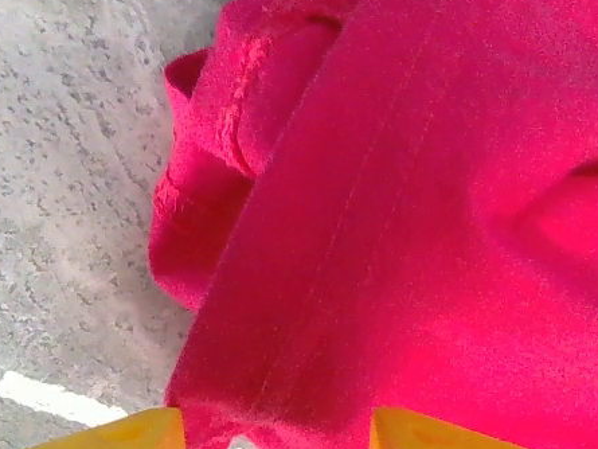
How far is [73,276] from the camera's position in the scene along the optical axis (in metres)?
0.132

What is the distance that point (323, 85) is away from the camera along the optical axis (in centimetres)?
10.4

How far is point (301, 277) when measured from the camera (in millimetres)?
102

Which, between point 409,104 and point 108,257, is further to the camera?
point 108,257

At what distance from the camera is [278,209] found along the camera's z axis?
10.1 centimetres

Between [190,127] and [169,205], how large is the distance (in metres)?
0.020

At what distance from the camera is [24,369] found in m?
0.133

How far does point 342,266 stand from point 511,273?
42 mm

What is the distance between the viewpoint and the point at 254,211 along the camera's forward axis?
9.9 centimetres

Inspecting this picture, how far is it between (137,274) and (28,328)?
0.031 metres

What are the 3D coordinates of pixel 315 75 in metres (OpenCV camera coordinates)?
(0.003, -0.029, 0.106)

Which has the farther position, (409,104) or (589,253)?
(589,253)

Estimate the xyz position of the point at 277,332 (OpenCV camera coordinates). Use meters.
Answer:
(-0.004, 0.021, 0.101)

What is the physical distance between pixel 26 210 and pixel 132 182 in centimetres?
2.6

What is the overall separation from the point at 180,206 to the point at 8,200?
42mm

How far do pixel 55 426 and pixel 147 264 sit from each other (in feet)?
0.168

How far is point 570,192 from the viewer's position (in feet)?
0.431

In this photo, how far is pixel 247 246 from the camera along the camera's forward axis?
99 millimetres

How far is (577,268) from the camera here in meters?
0.133

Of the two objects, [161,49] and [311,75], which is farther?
[161,49]

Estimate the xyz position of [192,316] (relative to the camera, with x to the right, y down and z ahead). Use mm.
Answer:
(-31, 26, 149)
